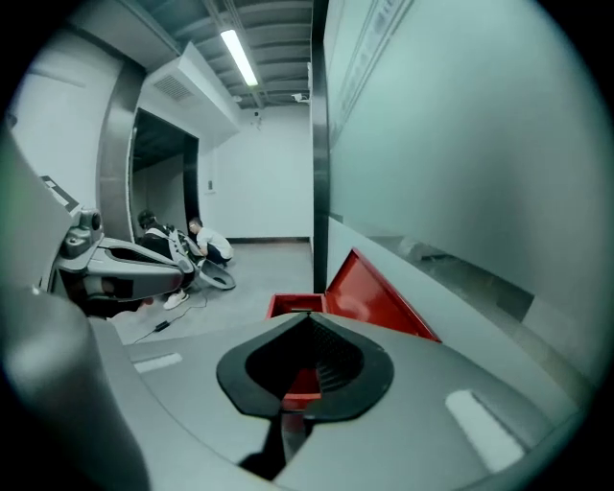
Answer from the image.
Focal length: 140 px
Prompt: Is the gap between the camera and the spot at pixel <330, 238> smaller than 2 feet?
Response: Nope

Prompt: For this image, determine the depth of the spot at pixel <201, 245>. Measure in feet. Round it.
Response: 6 feet

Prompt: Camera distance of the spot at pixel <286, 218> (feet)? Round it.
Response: 11 feet

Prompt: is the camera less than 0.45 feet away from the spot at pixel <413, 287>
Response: Nope

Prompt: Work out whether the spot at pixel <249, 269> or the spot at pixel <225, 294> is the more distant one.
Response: The spot at pixel <249, 269>

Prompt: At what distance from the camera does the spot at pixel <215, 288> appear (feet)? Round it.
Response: 5 feet

